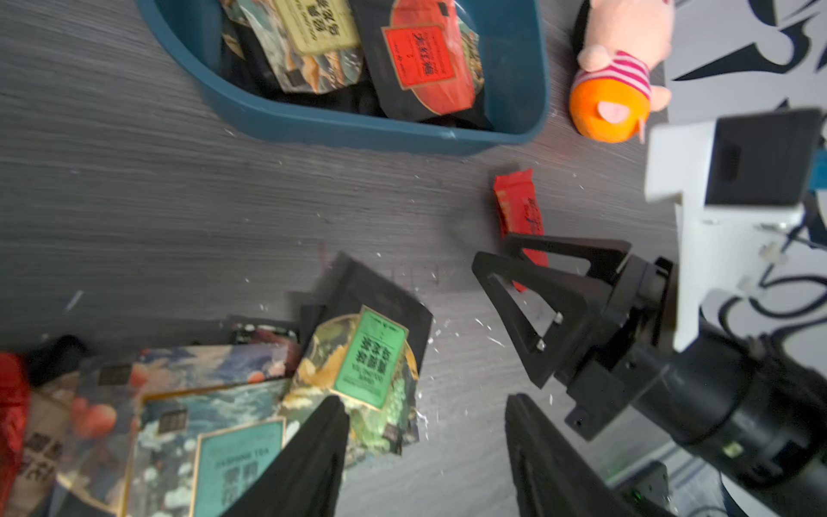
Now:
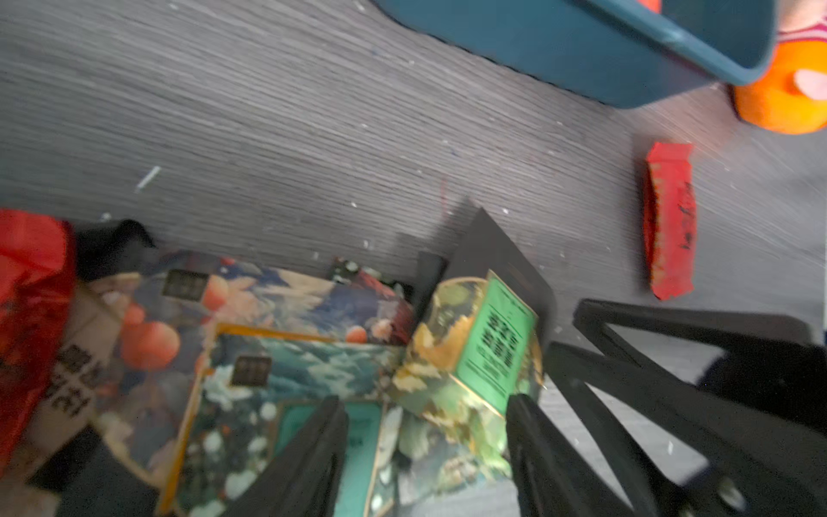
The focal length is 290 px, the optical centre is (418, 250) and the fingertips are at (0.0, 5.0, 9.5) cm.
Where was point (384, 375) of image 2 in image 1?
[279, 401]
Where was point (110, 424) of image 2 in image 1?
[72, 479]
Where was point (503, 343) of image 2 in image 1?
[375, 357]
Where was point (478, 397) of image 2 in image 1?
[357, 400]
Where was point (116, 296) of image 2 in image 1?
[62, 392]
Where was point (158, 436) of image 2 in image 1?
[109, 479]
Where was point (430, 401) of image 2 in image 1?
[315, 411]
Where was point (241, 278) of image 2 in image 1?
[157, 360]
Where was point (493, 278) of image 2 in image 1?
[365, 311]
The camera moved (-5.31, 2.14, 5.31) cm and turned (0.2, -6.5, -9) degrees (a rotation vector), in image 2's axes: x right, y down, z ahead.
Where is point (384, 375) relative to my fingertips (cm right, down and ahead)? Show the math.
Same point in image 1: (279, 401)
Lens distortion: small
Corrected for the turn = (279, 401) rotated by (-0.2, 6.5, 9) degrees = (297, 375)
Disparity in x = 297 - 384 = -87 px
Pixels from centre = 297 - 418 = -121 px
Depth = (focal length * move right - pixels from centre * move ahead) / disparity = (290 * (-5.31) - (-121) * 5.31) / (-87) = (-1539.9 - (-642.51)) / (-87) = -897.39 / (-87) = 10.3 cm
Right of the camera: about -1.2 cm
Down from the camera: about 4.2 cm
From the fingertips = (right, down, depth) - fingertips = (-1.2, 4.2, 10.3) - (0.0, 5.0, 9.5) = (-1.2, -0.8, 0.8) cm
Between the fingers? maybe
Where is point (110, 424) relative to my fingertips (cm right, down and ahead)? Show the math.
Same point in image 1: (72, 479)
Lens distortion: small, but non-square pixels can throw off triangulation
Depth: about 7.6 cm
Right of the camera: about -8.1 cm
Down from the camera: about 4.3 cm
From the fingertips = (right, down, depth) - fingertips = (-8.1, 4.3, 7.6) - (0.0, 5.0, 9.5) = (-8.1, -0.7, -1.9) cm
Between the fingers? no
